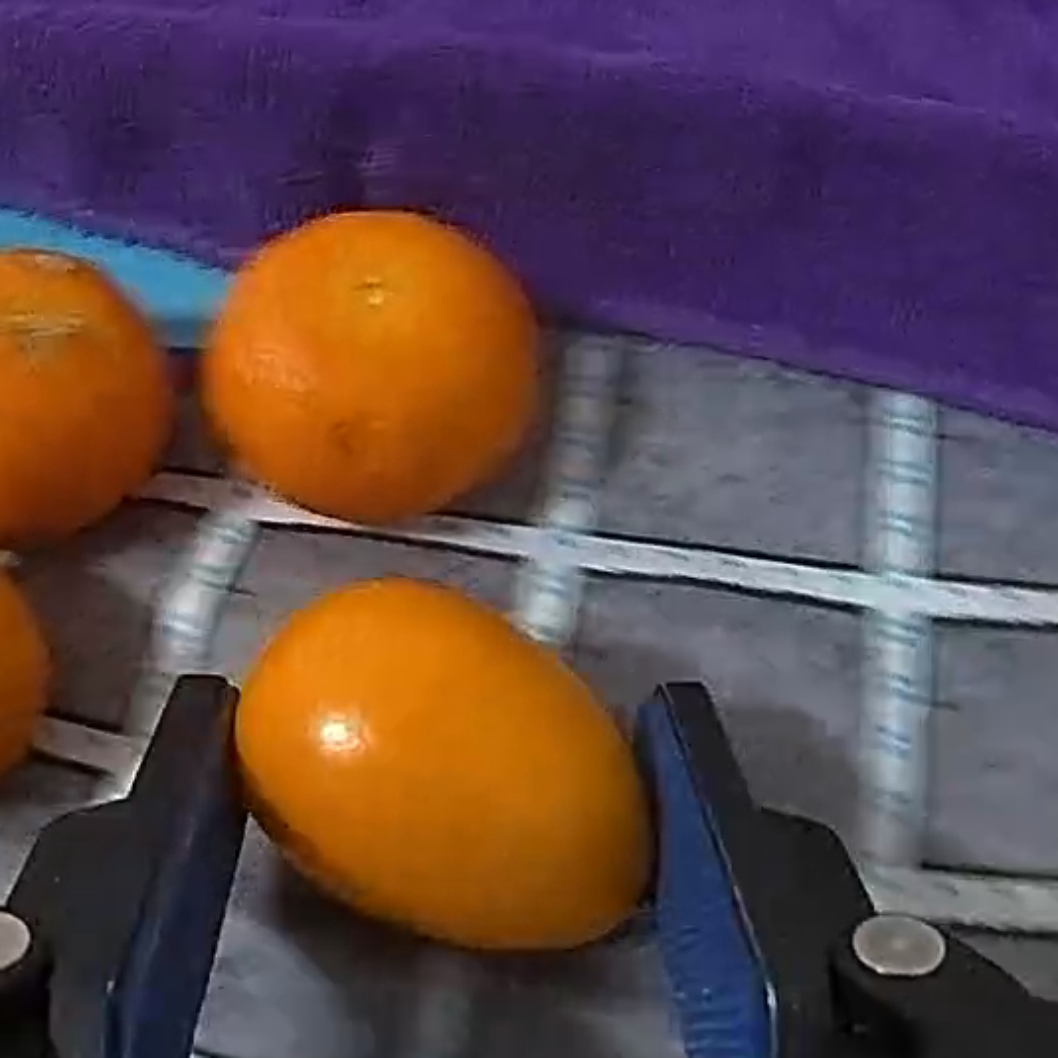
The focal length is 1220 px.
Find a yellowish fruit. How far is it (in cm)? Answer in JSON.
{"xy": [432, 768], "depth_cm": 10.0}
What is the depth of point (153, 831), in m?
0.091
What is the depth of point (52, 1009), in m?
0.072
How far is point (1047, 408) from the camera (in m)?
0.148
